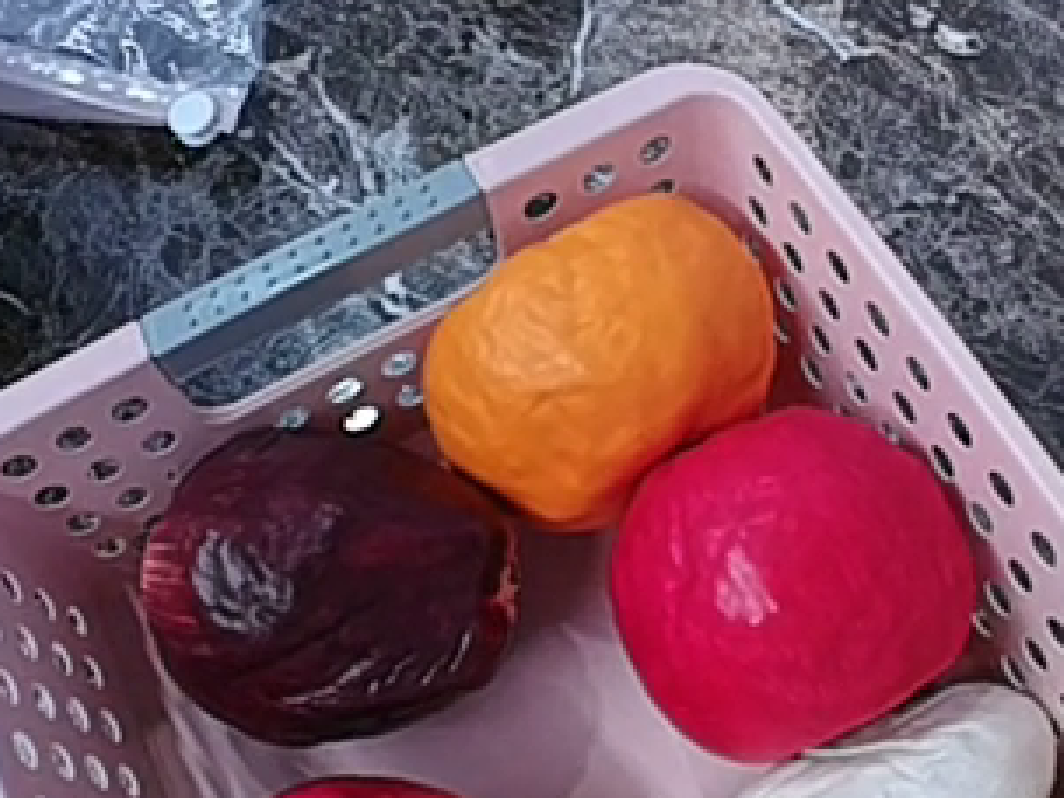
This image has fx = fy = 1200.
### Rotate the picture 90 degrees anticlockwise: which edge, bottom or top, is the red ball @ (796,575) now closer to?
top

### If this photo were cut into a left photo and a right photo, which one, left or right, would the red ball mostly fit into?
right

